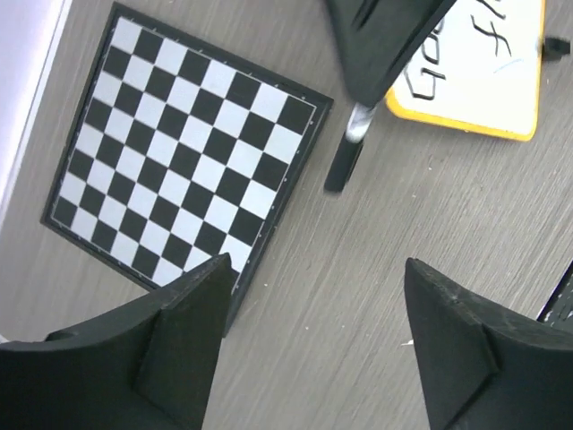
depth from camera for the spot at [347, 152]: 7.8 inches
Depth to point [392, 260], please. 17.1 inches
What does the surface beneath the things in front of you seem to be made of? It seems to be made of wood, or something with a wood-grain finish.
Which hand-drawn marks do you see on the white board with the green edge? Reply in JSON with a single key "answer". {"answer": "The board's edge is yellow, not green; it has black hand-drawn strokes on it."}
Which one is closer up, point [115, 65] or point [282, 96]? point [282, 96]
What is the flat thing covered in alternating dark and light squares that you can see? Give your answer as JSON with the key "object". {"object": "checkerboard"}
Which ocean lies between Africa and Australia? The Indian Ocean lies between Africa and Australia.
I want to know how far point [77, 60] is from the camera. 21.9 inches
